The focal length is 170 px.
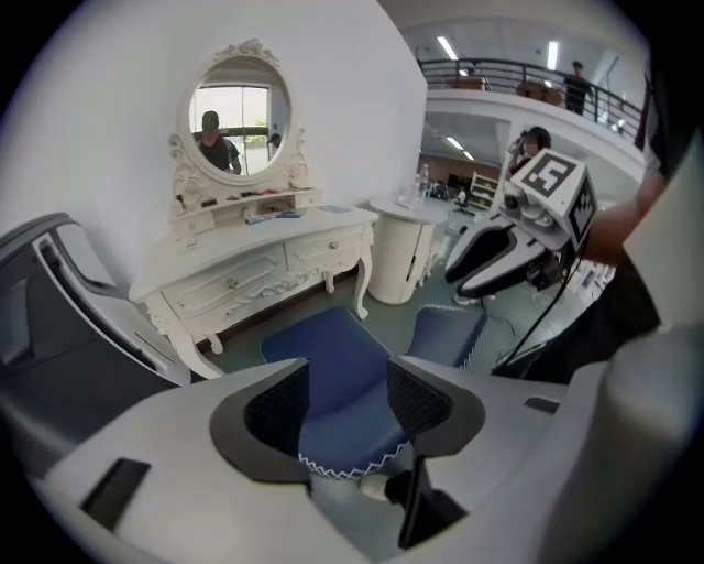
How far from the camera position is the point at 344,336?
0.622 m

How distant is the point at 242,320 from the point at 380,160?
1.608 meters

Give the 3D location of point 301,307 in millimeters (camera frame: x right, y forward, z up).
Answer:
(-390, 1282, -216)

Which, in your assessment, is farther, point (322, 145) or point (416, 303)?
point (416, 303)

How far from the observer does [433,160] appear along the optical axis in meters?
5.042

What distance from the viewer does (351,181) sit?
108.6 centimetres

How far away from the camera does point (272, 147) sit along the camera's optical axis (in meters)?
0.638

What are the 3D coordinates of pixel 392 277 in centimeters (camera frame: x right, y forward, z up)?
(29.9, 118.3, 2.7)

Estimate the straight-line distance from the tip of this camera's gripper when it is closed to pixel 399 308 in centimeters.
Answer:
128.8

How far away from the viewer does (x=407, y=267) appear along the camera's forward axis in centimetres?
112.1

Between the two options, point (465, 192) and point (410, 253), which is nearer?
point (410, 253)

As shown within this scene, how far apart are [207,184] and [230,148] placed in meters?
0.193

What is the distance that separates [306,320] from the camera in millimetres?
672

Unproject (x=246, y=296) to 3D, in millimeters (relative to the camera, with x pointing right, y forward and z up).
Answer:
(-355, 512, -55)

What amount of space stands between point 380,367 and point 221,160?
3.467ft

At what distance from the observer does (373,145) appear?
3.457 ft

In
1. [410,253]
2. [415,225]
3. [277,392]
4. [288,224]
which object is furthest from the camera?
[410,253]

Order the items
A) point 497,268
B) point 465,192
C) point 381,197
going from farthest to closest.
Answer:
1. point 465,192
2. point 381,197
3. point 497,268

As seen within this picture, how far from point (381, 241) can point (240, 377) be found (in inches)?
43.40

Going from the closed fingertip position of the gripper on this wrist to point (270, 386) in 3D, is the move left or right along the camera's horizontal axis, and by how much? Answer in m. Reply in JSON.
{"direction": "left", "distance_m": 0.043}

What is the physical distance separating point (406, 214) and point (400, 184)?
2.808 ft

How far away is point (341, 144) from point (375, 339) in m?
1.135

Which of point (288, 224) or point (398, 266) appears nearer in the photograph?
point (288, 224)

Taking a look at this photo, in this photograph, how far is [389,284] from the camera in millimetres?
1226

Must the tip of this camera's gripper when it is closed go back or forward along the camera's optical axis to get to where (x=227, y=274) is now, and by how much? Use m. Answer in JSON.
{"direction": "forward", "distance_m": 0.314}

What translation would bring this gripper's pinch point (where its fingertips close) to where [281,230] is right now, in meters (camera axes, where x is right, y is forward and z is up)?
(-0.247, 0.421, 0.225)

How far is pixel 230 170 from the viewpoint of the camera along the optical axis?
0.564 m
